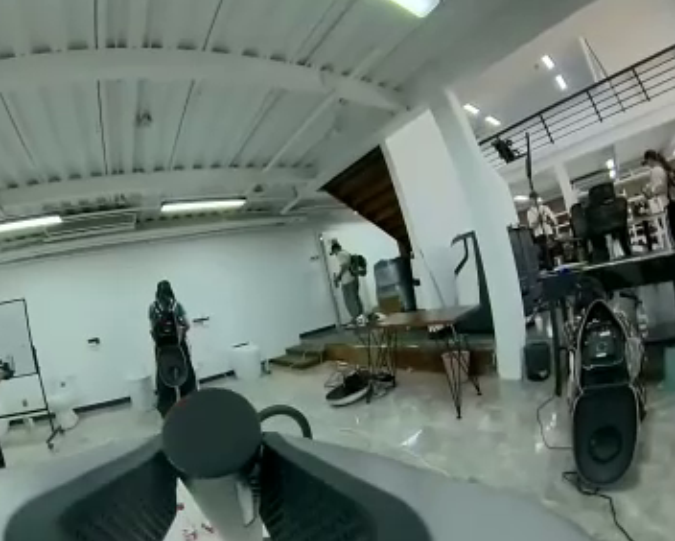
[request] Compared to point <461, 171>, how much farther from the lens is point <323, 225>?
[reply] 3.40 m
[request] Find the depth of point <447, 376>.
[reply] 2.94 m
[request] Work out how far point <323, 225> is from point <198, 190>.
[reply] 2.95 m
[request] I need the actual distance from point <447, 376> to point <461, 171>, not the on-screen one.
[reply] 1.95 m
[request] whether point <6, 83> is farther from the viewer than point <198, 190>
True or false?
[reply] false
[request] Can you estimate how far point <365, 194> is from point <98, 43>?
[reply] 4.15 m
[request] Would point <365, 194> be more than 2 m from the camera in this shot? True or false?
[reply] true
[request] Camera-to-point <98, 43> range?
[reply] 1.16 m
